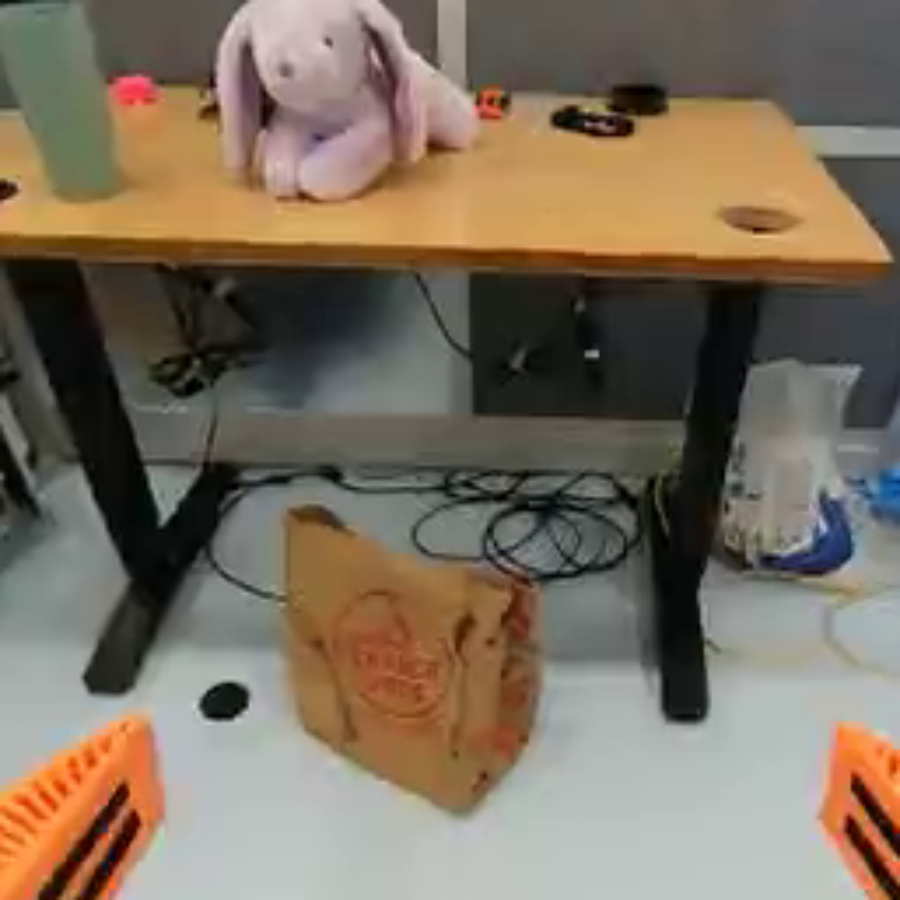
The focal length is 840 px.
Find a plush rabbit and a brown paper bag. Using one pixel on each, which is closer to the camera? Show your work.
Plush rabbit: at (330, 85), depth ≈ 80.7 cm
Brown paper bag: at (414, 681), depth ≈ 108.8 cm
Comparison: 80.7 < 108.8
Answer: plush rabbit
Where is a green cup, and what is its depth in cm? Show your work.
Pixel: (54, 85)
Opposite edges: (14, 98), (102, 73)
Span in pixels = √((102 − 14)² + (98 − 73)²) = 91 px
Actual span ≈ 8.5 cm
Distance from the camera = focal length × actual span ÷ span in pixels = 840 × 8.5 ÷ 91 = 78.5 cm
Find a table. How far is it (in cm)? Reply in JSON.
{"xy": [583, 222], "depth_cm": 84.2}
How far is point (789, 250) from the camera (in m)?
0.792
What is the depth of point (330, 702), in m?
1.167
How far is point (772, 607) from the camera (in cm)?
144.4
